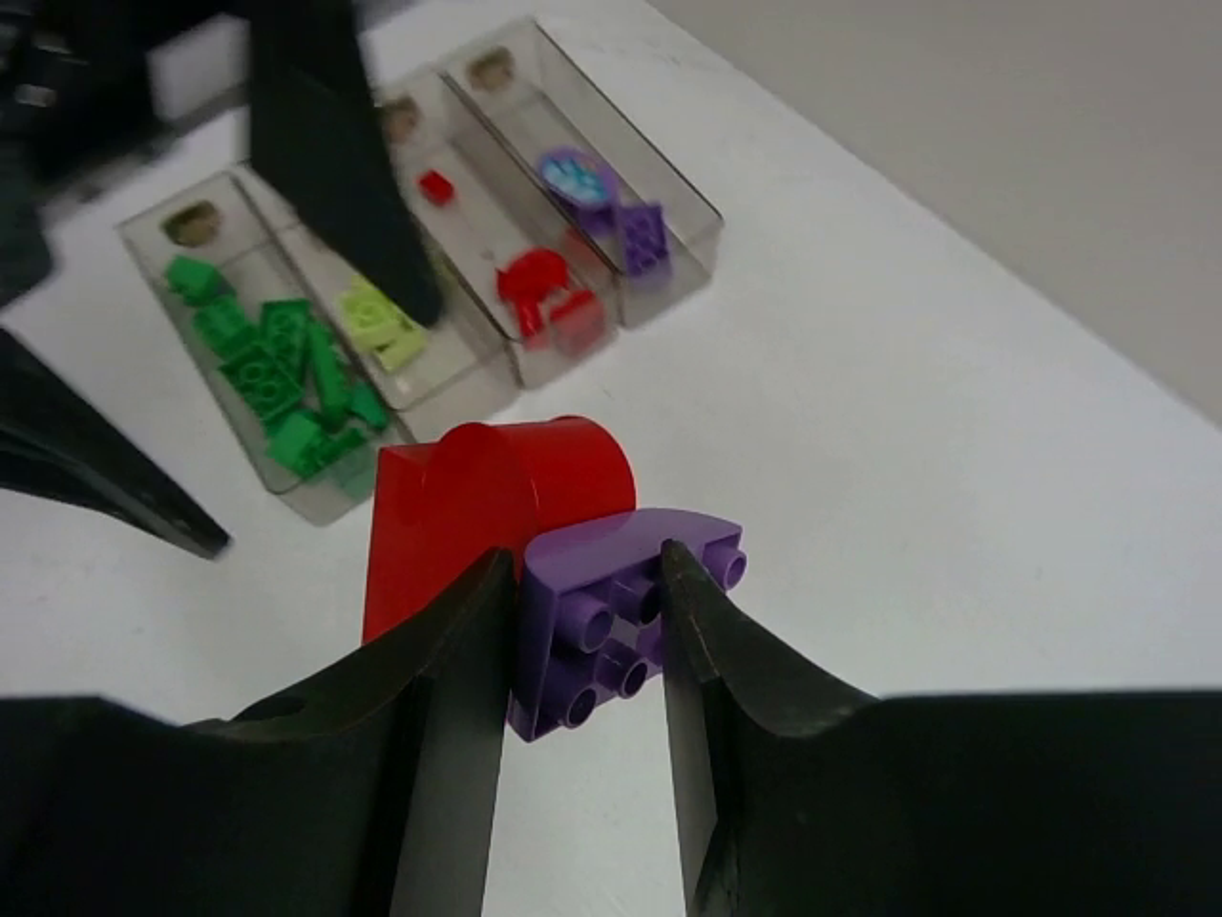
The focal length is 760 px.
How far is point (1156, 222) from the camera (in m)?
0.417
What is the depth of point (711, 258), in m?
0.498
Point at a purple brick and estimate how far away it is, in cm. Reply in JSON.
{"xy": [592, 593], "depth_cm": 13.7}
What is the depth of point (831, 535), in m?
0.451
